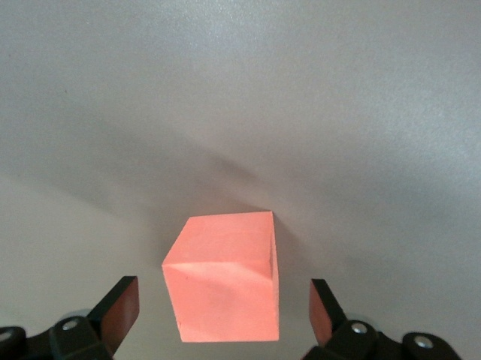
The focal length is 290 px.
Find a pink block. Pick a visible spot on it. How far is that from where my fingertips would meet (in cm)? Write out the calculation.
Where the fingertips would meet: at (224, 293), depth ≈ 16.4 cm
Pink block: at (219, 266), depth ≈ 16.1 cm
Ahead = object depth - fingertip depth = 16.1 - 16.4 = -0.3 cm
Right of the fingertips ≈ -0.2 cm
Down from the fingertips ≈ -1.6 cm
Straight-line distance = √(ahead² + right² + down²) = √((-0.3)² + (-0.2)² + (-1.6)²) = 1.6 cm
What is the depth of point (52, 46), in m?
0.185
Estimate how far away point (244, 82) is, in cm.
18.0
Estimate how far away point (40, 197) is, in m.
0.227
